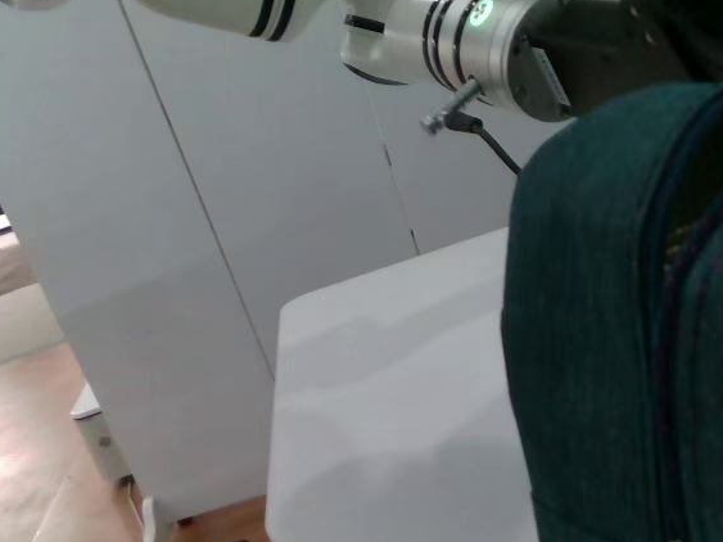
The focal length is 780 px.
Can you measure point 281,217 to point 231,107 (metres)? Just the number.
0.24

is point 231,107 further away than 0.9 meters from cam
Yes.

What depth does the camera see point 52,44 at (metres)? Just the number.
1.50

Let me know the depth of point 432,375. In metres, please. Just the number.
0.54

How far from the camera would you say point 281,217 is (metres)? Just the number.
1.62

